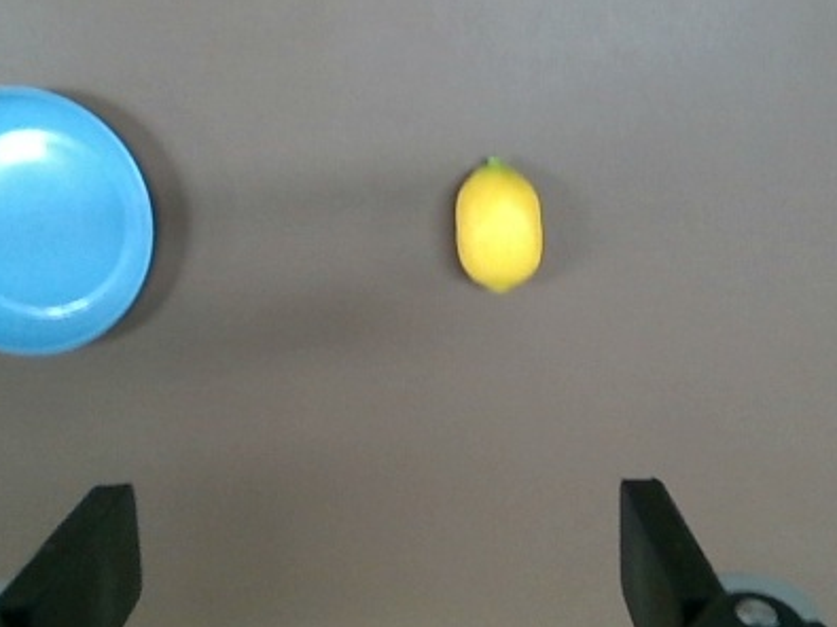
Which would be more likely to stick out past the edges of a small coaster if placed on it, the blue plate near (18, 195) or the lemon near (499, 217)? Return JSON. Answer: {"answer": "the blue plate"}
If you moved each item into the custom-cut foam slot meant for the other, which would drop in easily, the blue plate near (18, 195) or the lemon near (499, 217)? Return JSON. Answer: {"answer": "the lemon"}
